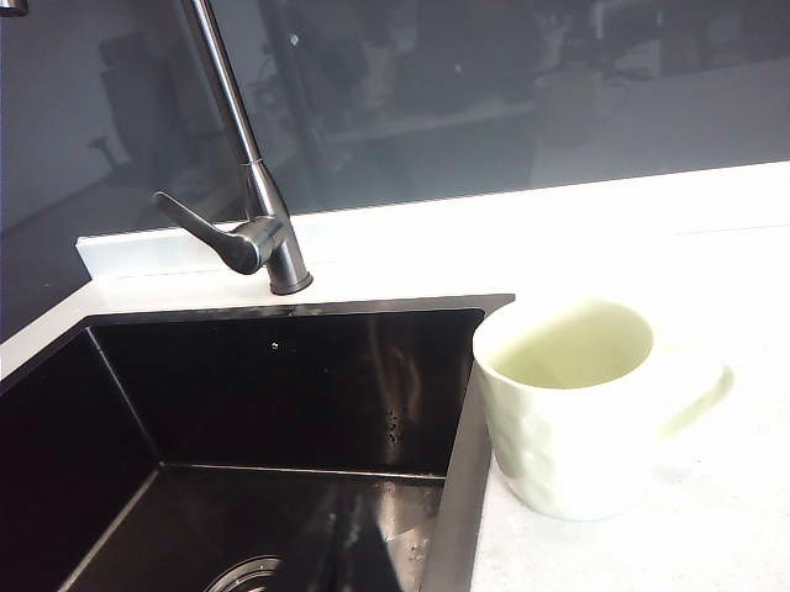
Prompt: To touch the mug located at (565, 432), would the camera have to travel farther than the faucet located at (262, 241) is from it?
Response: no

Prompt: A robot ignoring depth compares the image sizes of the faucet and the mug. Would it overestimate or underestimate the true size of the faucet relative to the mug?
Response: underestimate

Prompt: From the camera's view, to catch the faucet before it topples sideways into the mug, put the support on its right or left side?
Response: right

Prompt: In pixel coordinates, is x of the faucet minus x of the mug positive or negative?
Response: negative

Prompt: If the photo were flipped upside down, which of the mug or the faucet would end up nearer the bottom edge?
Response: the faucet

